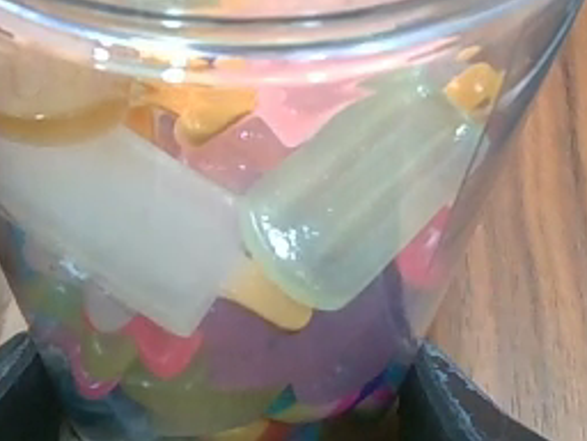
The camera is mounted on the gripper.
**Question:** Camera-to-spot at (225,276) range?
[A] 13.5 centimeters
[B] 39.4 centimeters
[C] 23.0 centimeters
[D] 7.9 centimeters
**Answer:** D

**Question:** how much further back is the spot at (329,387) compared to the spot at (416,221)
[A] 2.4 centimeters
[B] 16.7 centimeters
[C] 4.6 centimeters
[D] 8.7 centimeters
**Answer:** A

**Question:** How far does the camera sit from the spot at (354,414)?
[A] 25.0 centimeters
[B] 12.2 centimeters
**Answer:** B

